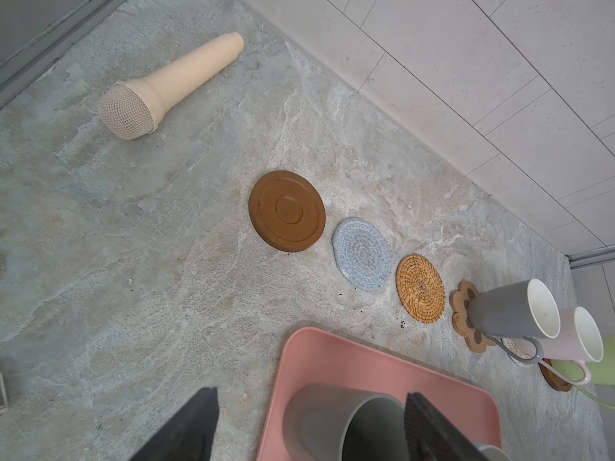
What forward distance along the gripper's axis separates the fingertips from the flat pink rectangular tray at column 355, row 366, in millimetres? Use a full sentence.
Projected onto the approach axis, the distance from the fingertips to the flat pink rectangular tray at column 355, row 366 comes to 172 mm.
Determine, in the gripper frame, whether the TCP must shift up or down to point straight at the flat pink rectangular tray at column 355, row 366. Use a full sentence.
For pointing at the flat pink rectangular tray at column 355, row 366, the required vertical shift in the gripper frame is down.
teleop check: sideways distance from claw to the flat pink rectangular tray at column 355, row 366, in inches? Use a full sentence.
Centering the tool tip on the flat pink rectangular tray at column 355, row 366 calls for a sideways translation of 2.1 in to the right.
